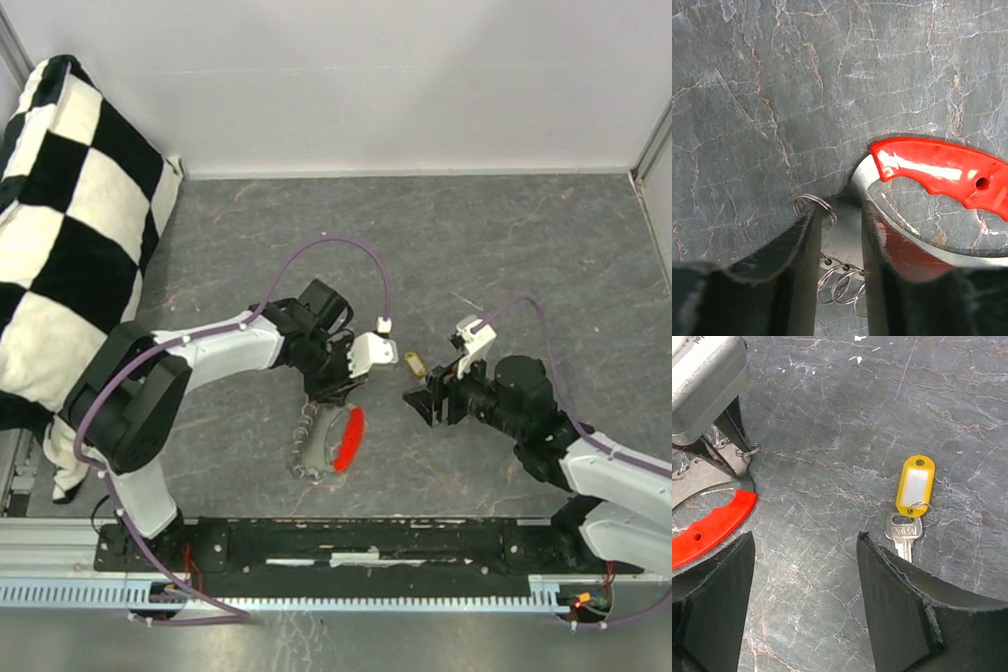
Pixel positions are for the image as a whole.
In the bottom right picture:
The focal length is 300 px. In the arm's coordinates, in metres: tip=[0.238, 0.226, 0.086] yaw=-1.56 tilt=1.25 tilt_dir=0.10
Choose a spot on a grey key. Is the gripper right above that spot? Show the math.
Grey key: pixel (903, 533)
Spot straight below the gripper: (835, 563)
Error right in the image: about 0.048 m
Error up in the image: about 0.017 m
Image right, in the arm's axes = (cos(yaw), sin(yaw)) = (cos(-1.56), sin(-1.56)) = (0.011, -1.000)
Image up, in the arm's axes = (-sin(yaw), cos(yaw)) = (1.000, 0.011)
Move = error right * image right + error up * image up = 0.048 * (0.011, -1.000) + 0.017 * (1.000, 0.011) = (0.018, -0.048) m
Goal = tip + move = (0.238, 0.226) + (0.018, -0.048) = (0.256, 0.178) m
Length of the move = sqrt(0.018^2 + (-0.048)^2) = 0.051 m
Lined up (within 0.02 m)? 0.051 >= 0.02, so no
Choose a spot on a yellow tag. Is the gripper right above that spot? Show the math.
Yellow tag: pixel (916, 484)
Spot straight below the gripper: (835, 563)
Error right in the image: about 0.061 m
Error up in the image: about 0.050 m
Image right, in the arm's axes = (cos(yaw), sin(yaw)) = (cos(-1.56), sin(-1.56)) = (0.011, -1.000)
Image up, in the arm's axes = (-sin(yaw), cos(yaw)) = (1.000, 0.011)
Move = error right * image right + error up * image up = 0.061 * (0.011, -1.000) + 0.050 * (1.000, 0.011) = (0.051, -0.060) m
Goal = tip + move = (0.238, 0.226) + (0.051, -0.060) = (0.289, 0.166) m
Length of the move = sqrt(0.051^2 + (-0.060)^2) = 0.079 m
Lined up (within 0.02 m)? 0.079 >= 0.02, so no
